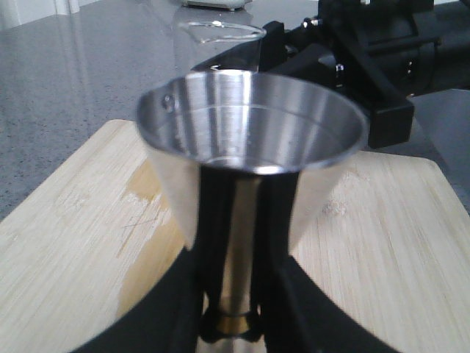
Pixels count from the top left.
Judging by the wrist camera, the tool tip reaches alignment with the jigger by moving up.
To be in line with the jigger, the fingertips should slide 0.5 cm to the right.
